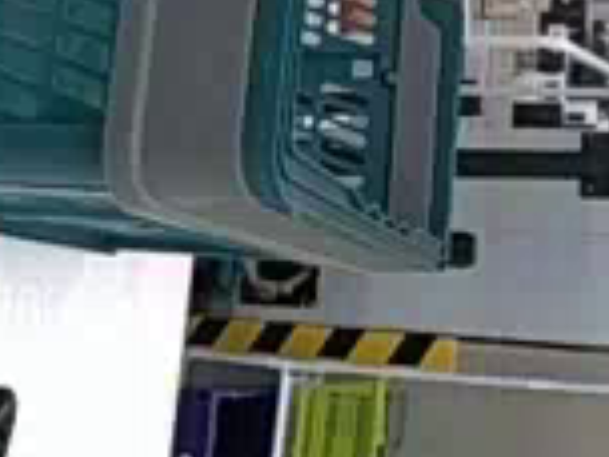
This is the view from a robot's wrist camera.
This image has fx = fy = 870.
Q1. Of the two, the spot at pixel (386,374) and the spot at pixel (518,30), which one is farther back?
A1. the spot at pixel (386,374)

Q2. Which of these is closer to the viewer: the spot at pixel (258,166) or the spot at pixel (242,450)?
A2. the spot at pixel (258,166)

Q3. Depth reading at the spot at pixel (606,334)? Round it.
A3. 2.1 meters

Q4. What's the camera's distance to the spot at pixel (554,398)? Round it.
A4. 2.1 meters

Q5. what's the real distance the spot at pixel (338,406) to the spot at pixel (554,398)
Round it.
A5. 0.6 meters

